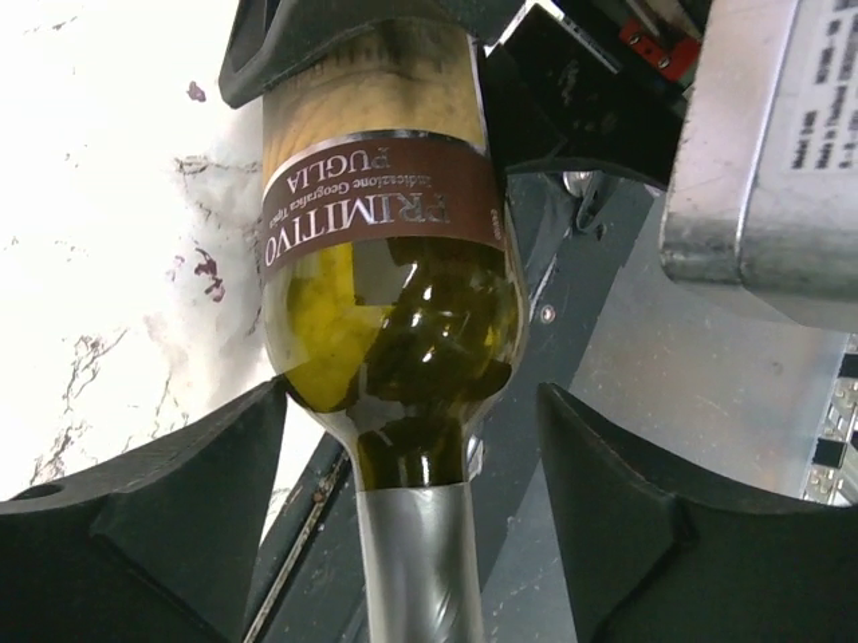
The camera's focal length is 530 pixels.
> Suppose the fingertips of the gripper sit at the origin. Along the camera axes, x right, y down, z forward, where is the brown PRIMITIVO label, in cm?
(-0.7, -5.2, -2.7)
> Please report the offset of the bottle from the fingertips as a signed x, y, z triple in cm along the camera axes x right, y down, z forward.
(-0.2, -2.5, -3.4)
